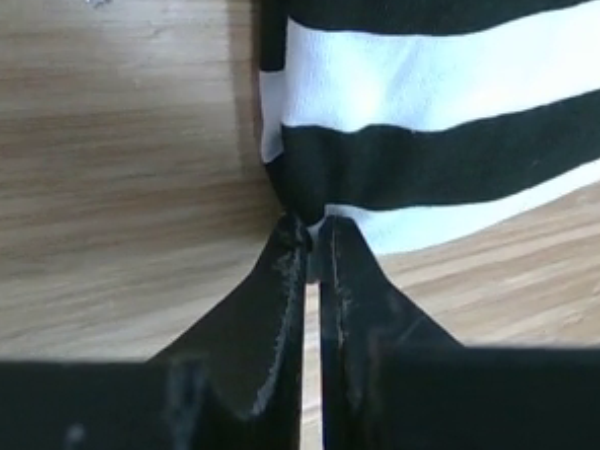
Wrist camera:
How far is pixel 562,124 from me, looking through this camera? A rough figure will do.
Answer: around 16 cm
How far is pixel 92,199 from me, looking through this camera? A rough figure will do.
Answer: around 13 cm
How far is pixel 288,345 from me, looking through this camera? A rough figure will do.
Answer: around 9 cm
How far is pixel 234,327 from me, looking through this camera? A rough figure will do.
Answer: around 9 cm
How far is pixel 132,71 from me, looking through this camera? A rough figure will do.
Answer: around 12 cm
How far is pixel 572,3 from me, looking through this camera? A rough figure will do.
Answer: around 14 cm
